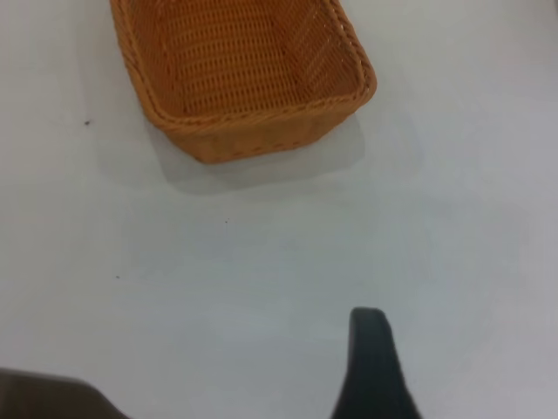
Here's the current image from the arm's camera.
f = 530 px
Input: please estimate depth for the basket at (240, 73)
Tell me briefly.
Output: It's about 54.8 cm away.
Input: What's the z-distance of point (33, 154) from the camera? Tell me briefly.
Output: About 50.3 cm from the camera.
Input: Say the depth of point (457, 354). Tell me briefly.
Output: Around 43.1 cm.
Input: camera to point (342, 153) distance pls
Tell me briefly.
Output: Maybe 52.4 cm.
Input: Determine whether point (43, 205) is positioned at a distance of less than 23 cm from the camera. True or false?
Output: false
